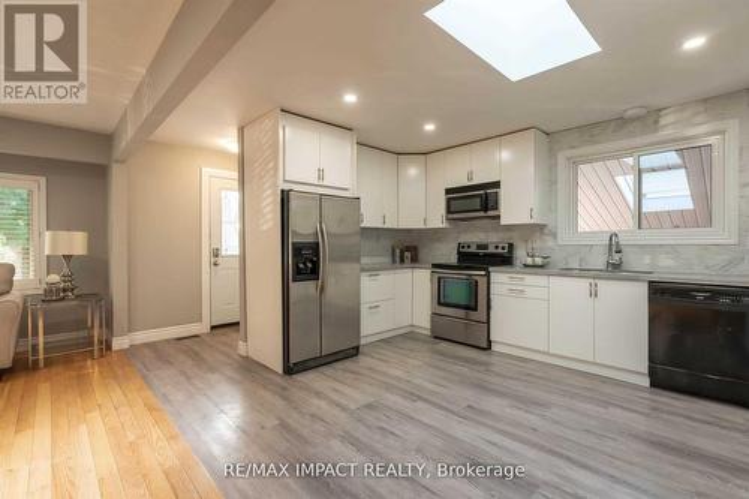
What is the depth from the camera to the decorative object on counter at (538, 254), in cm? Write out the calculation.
Edge pixels: (523, 258), (551, 258)
Physical size across the line of sight ≈ 31.6 cm
Size in the image = 551 - 523 = 28 px
Focal length ≈ 350 px
Distance = focal length · physical size / size in the image = 350 · 31.6 / 28 = 395.0 cm
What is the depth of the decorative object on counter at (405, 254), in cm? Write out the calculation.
Edge pixels: (392, 254), (418, 254)
Physical size across the line of sight ≈ 38.1 cm
Size in the image = 418 - 392 = 26 px
Distance = focal length · physical size / size in the image = 350 · 38.1 / 26 = 512.9 cm
